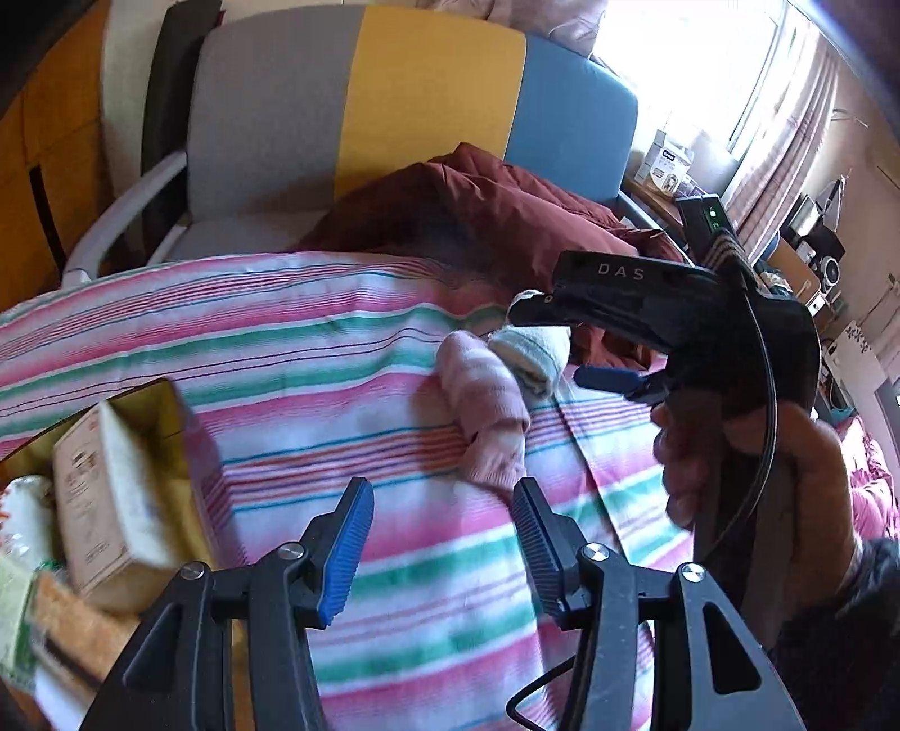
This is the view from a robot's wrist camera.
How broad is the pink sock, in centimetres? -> Roughly 4cm.
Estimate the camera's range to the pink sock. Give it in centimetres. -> Roughly 21cm.
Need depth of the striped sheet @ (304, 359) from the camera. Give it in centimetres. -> Roughly 23cm.
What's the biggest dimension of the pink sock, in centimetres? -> Roughly 11cm.
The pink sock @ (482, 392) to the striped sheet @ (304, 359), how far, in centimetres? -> Roughly 13cm.
